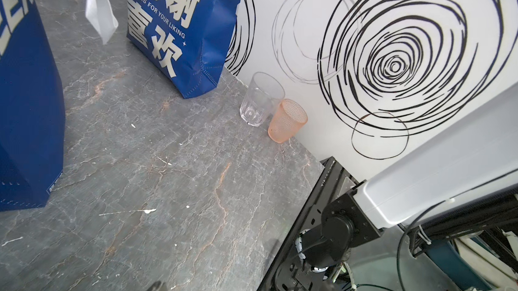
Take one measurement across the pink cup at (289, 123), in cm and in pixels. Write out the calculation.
Actual size ≈ 6.7 cm
Edge pixels: (273, 115), (300, 129)
Size in the image = √((300 − 273)² + (129 − 115)²) = 30 px
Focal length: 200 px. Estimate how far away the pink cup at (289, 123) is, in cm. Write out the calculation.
Distance = focal length × actual size / size in the image = 200 × 6.7 / 30 = 44.7 cm
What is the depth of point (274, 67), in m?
0.57
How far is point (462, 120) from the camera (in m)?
0.19
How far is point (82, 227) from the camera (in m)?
0.25
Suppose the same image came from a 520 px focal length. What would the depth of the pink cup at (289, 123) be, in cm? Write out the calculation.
Distance = focal length × actual size / size in the image = 520 × 6.7 / 30 = 116.1 cm
